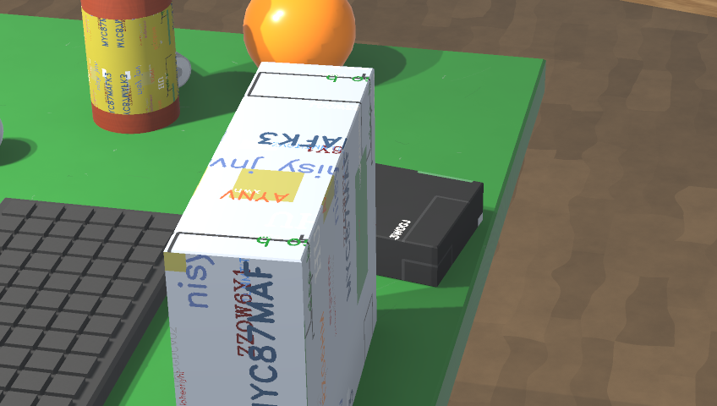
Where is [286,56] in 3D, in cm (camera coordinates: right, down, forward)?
(-5.1, -10.4, 117.7)

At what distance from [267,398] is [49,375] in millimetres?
182

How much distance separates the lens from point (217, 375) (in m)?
0.737

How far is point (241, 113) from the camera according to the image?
0.821 meters

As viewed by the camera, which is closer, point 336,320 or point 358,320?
point 336,320

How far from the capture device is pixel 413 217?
3.250ft

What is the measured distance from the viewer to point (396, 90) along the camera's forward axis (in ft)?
3.956

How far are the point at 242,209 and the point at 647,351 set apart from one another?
69.11 inches

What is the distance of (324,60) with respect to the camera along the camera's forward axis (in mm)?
1184

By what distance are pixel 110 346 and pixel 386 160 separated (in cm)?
28.2

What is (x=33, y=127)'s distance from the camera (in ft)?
3.815

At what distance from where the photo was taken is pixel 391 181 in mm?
1030

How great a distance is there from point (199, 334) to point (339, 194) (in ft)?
0.338

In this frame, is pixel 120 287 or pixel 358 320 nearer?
pixel 358 320

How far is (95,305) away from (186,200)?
15.2cm

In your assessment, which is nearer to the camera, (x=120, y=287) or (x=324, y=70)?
(x=324, y=70)

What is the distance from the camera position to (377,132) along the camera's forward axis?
1149 mm

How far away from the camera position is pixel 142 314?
931mm

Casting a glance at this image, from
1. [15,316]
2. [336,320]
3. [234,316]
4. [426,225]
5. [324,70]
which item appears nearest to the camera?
[234,316]

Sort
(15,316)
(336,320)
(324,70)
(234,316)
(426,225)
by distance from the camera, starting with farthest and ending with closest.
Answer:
(426,225), (15,316), (324,70), (336,320), (234,316)

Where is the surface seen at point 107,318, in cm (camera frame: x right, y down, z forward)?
(-13.9, 6.4, 92.0)

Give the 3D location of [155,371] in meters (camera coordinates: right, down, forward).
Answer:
(-0.110, 0.092, 0.905)

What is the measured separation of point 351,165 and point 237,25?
2685mm
